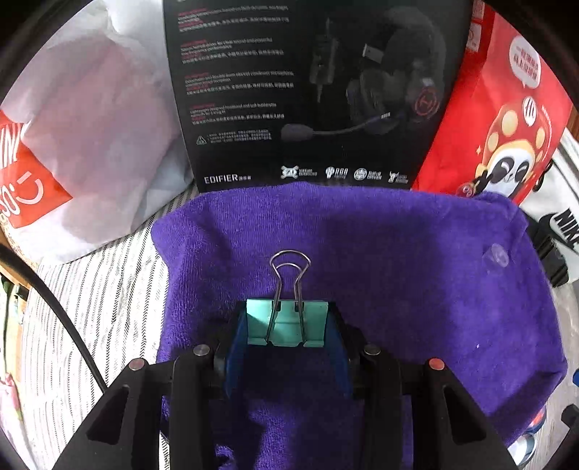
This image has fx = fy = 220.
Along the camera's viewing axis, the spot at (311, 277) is 14.1cm out.
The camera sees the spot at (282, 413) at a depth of 9.7cm.
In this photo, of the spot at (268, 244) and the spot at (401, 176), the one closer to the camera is the spot at (268, 244).
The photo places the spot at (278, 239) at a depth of 14.3cm.
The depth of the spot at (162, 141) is 13.4cm.
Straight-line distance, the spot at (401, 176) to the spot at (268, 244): 14.5cm.
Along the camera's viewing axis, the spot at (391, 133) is 14.5cm out.
